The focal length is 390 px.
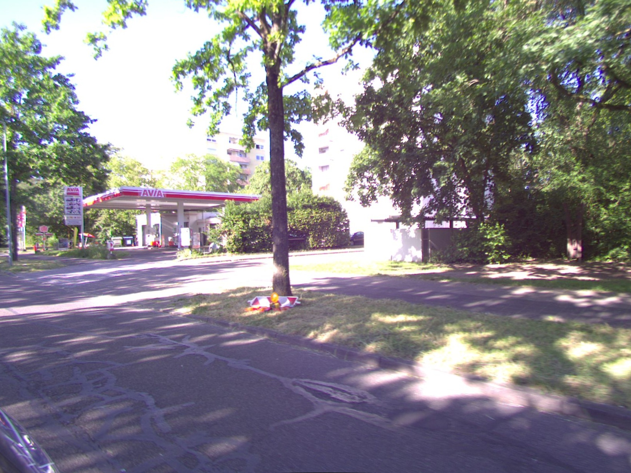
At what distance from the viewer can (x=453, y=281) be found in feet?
35.7

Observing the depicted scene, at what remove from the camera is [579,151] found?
20.7 metres

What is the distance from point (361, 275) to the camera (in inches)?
527

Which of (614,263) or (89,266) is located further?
(89,266)

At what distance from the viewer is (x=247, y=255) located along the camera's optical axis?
2593 cm

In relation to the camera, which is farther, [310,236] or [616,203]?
[310,236]

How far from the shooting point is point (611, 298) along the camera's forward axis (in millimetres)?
7735

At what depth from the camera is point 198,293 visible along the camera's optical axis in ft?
36.4

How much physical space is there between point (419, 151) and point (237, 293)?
8.21m

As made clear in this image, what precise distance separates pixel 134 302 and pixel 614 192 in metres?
21.5

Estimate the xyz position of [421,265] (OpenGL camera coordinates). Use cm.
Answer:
(461, -123, -1699)

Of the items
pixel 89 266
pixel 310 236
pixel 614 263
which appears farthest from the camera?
pixel 310 236

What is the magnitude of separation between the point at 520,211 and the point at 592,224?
3.10 metres

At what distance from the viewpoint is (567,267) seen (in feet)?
47.5

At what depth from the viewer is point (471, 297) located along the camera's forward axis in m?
8.42

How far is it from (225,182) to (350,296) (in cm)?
7200

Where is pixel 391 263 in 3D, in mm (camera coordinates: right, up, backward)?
(3606, -1219, -18486)

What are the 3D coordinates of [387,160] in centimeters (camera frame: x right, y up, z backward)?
(304, 310, -1646)

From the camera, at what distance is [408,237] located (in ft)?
60.5

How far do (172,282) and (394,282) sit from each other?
7910 millimetres

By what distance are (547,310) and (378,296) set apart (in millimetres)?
3432

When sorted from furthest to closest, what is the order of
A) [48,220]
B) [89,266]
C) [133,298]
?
[48,220] → [89,266] → [133,298]

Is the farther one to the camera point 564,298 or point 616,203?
point 616,203
